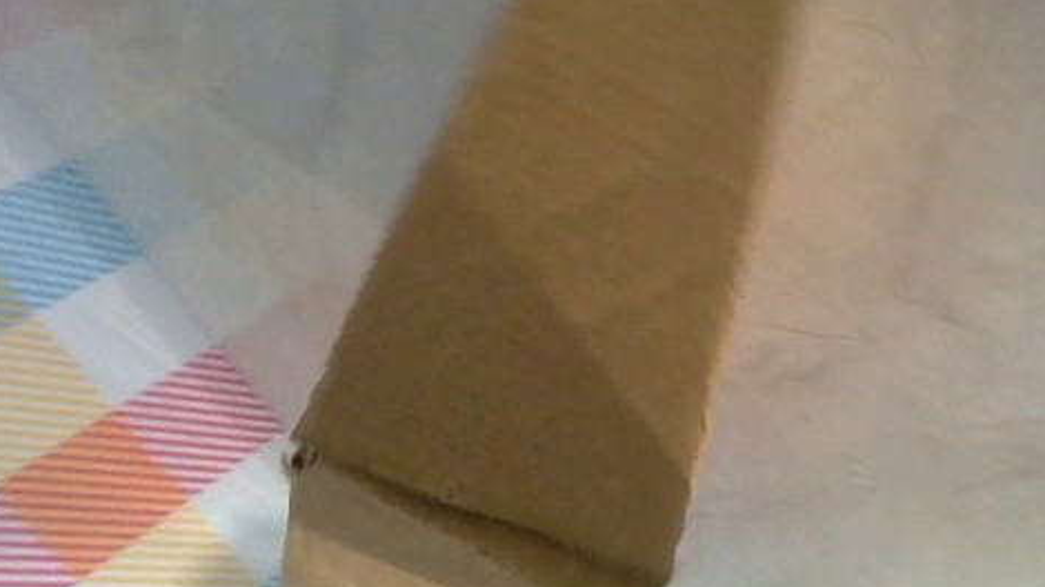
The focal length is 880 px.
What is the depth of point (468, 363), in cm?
9.9
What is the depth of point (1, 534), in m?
0.59
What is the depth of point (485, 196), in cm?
10.8
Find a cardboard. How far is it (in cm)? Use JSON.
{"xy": [501, 430], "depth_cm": 9.6}
